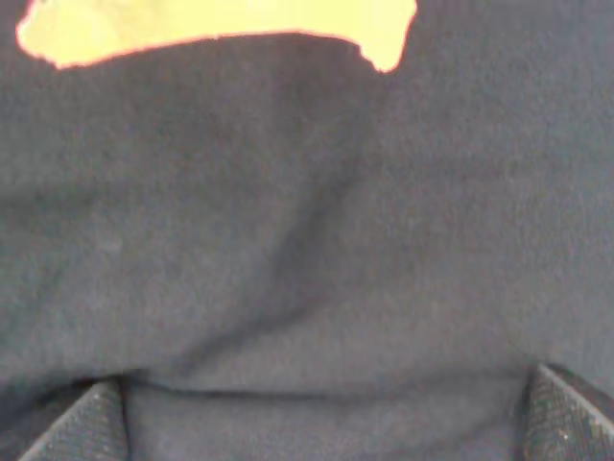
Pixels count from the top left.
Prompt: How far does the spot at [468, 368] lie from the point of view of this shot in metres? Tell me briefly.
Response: Looks like 0.131 m.

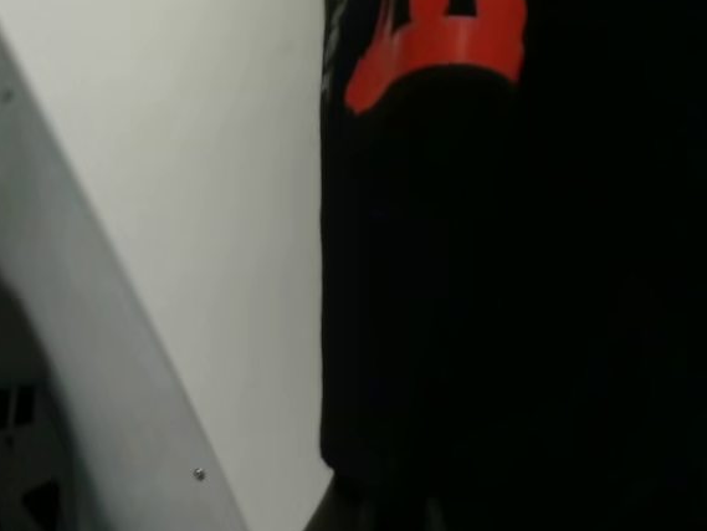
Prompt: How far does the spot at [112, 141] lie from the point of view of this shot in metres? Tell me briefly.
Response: Looks like 0.273 m.

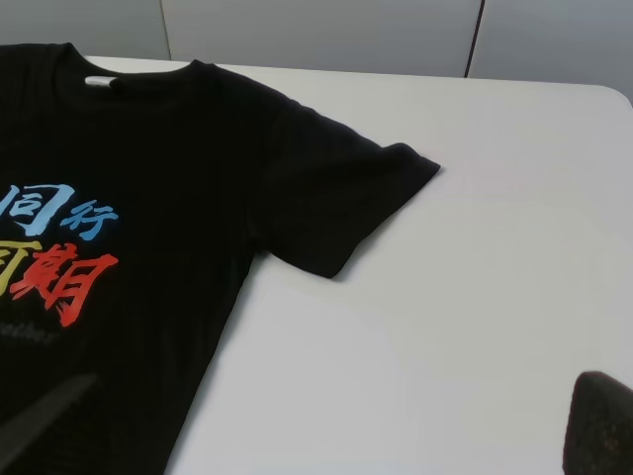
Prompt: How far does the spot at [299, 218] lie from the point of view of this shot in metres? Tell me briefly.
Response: Looks like 0.499 m.

